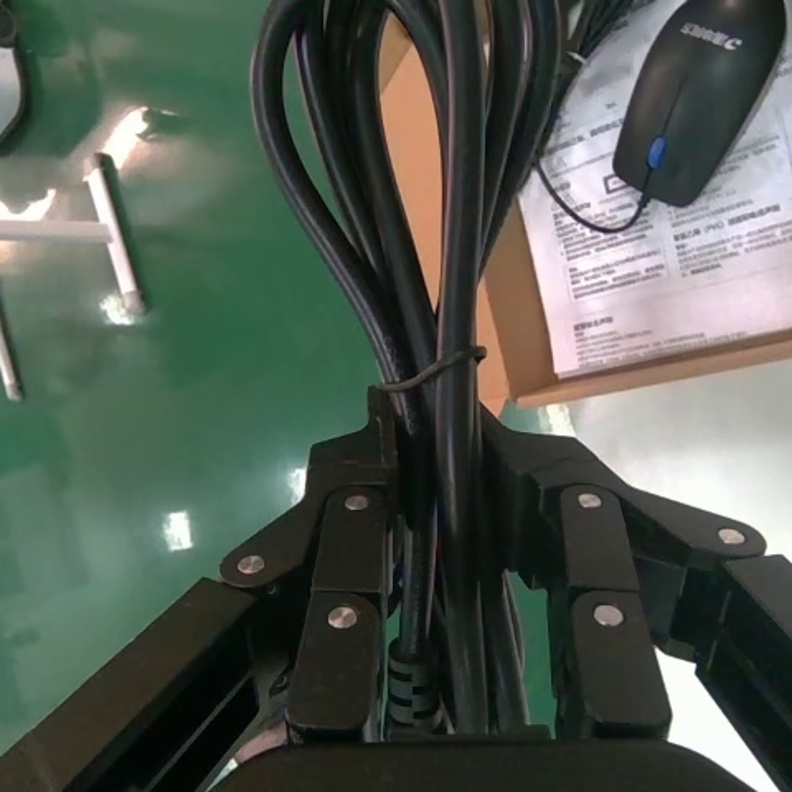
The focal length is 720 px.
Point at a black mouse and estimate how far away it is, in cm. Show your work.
Location: (711, 56)
Edges: (644, 64), (748, 116)
Apparent size = √((748 − 644)² + (116 − 64)²) = 116 px
True size ≈ 5.5 cm
Distance from the camera = focal length × true size / apparent size = 720 × 5.5 / 116 = 34.1 cm
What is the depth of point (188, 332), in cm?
198.8
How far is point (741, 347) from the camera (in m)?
0.38
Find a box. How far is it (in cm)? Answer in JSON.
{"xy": [517, 378], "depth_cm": 43.2}
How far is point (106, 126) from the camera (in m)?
2.08
